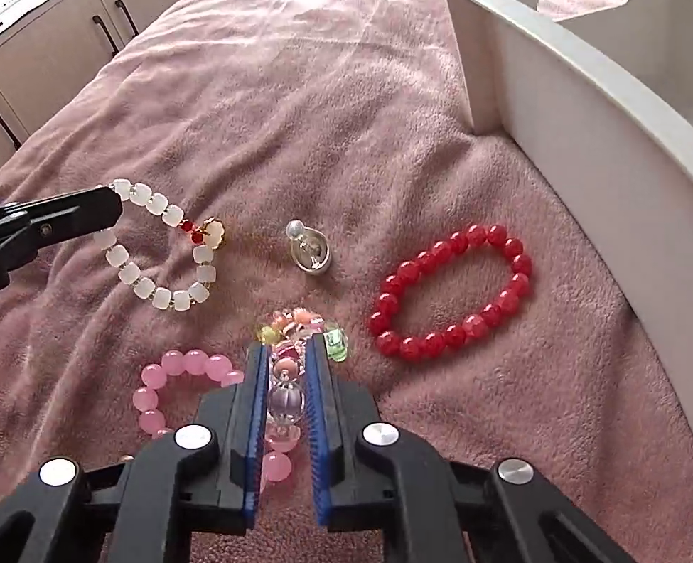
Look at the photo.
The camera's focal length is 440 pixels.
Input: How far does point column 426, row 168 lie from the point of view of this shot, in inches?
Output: Estimated at 9 in.
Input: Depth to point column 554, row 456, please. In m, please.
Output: 0.14 m.
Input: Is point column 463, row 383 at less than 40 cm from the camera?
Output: yes
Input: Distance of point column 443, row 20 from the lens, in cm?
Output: 30 cm, roughly.
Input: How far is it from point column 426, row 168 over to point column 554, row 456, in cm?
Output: Around 16 cm.
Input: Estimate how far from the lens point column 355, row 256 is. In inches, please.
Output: Close to 8 in.
